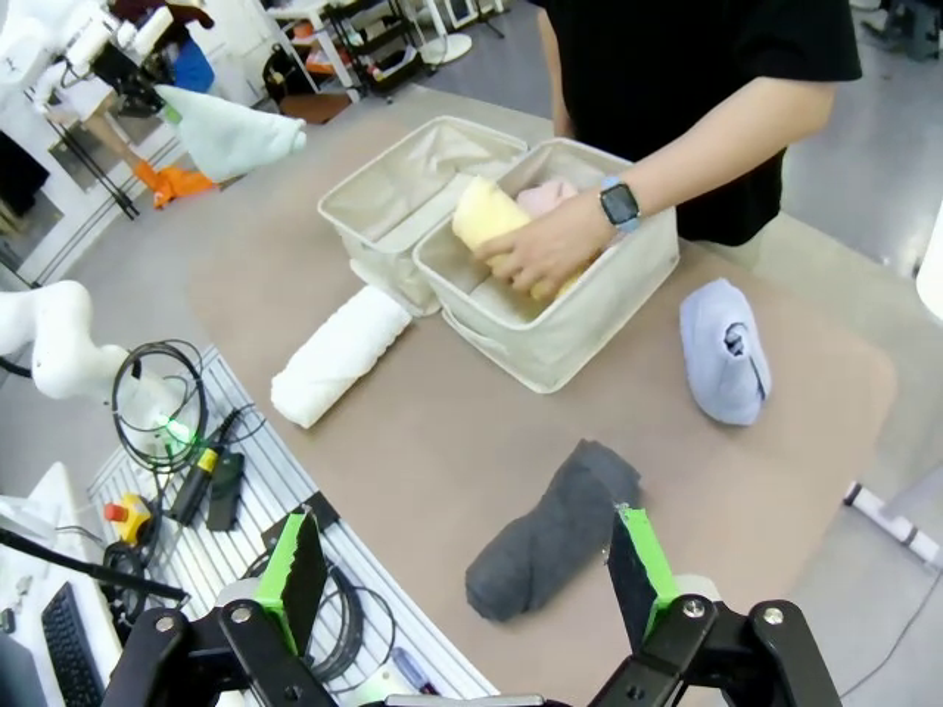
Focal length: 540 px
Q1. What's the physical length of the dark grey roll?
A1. 0.210 m

